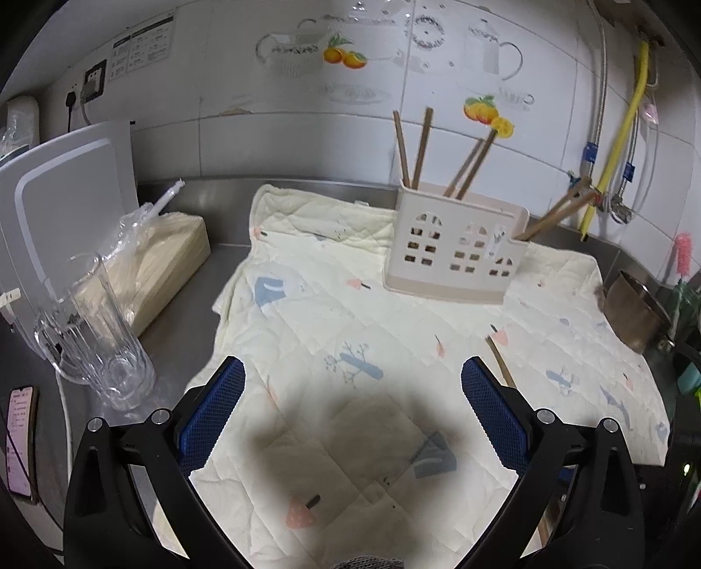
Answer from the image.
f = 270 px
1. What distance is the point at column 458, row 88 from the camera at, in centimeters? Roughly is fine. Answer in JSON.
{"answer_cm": 32}
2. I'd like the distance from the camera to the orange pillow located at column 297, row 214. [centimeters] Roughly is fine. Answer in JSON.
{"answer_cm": null}
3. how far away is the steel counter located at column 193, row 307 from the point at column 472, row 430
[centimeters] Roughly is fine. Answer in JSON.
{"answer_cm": 35}
